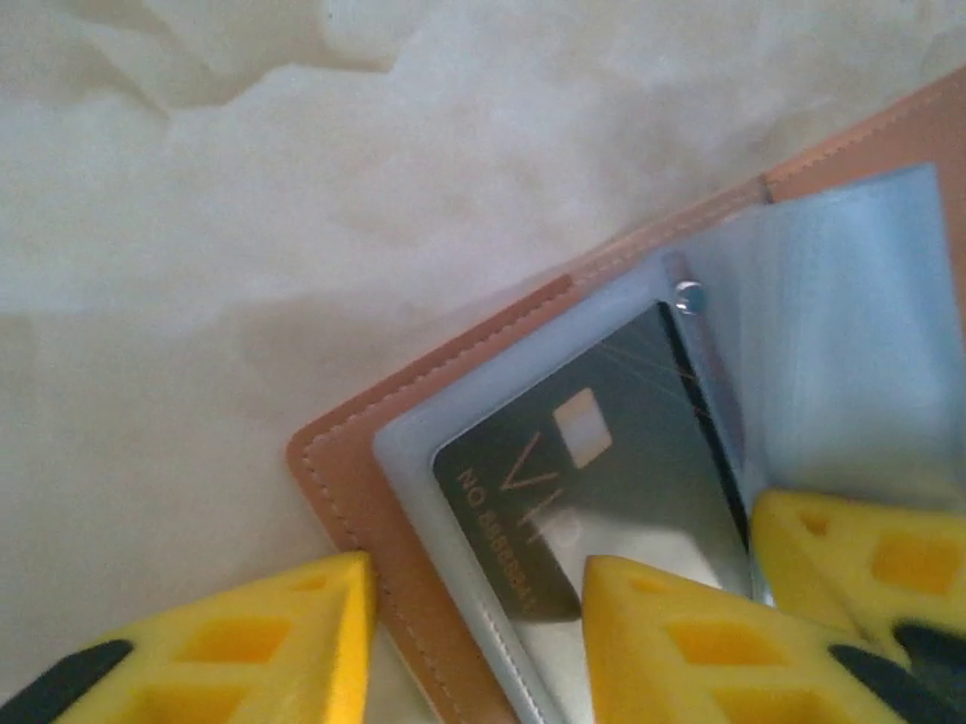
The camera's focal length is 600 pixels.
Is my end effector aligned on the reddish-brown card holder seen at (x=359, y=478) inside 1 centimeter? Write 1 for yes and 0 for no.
0
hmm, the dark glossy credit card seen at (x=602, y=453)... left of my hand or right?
right
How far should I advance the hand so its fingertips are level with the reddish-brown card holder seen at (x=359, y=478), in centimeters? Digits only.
0.6
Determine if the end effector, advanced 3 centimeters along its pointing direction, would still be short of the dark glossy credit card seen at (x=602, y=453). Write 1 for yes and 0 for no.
0
